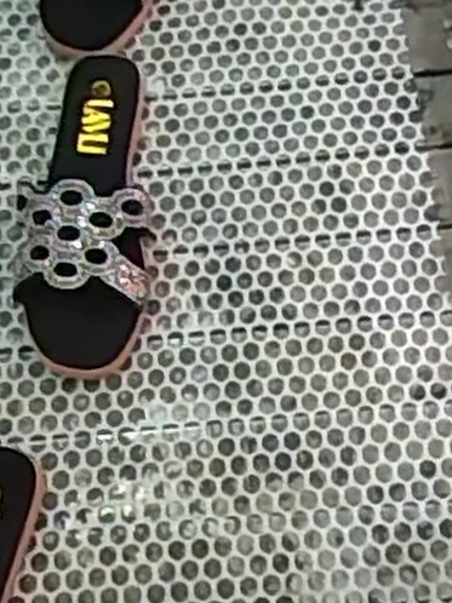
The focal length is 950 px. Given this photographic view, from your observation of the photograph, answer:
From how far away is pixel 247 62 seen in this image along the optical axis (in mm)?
754

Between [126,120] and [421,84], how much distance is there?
0.220m

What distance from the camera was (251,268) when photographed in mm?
673

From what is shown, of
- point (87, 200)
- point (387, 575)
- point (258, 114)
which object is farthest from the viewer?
point (258, 114)

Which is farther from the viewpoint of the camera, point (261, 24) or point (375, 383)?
point (261, 24)

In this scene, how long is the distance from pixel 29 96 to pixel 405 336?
339 mm

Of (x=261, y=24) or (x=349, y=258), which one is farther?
(x=261, y=24)

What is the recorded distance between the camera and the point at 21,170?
72.2 centimetres

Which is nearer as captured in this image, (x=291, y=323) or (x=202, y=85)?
(x=291, y=323)

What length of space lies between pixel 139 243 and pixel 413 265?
0.624 feet

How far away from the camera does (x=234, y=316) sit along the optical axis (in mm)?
661

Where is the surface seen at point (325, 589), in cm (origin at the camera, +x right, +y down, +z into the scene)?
(6.2, 18.0, 58.0)

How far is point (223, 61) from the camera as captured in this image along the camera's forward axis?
2.479 ft

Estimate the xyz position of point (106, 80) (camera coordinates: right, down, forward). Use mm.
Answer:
(-87, -160, 726)

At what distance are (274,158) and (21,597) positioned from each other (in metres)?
0.355

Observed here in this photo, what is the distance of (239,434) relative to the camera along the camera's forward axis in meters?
0.624

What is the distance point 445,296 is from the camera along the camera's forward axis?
0.660 metres

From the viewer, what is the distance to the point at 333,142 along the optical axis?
0.712 metres

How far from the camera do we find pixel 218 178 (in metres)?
0.708

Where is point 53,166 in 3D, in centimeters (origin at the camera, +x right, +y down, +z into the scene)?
(-12.3, -9.5, 70.7)

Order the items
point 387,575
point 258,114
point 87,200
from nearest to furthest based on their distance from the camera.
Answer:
point 387,575, point 87,200, point 258,114

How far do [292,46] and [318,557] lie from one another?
393 mm
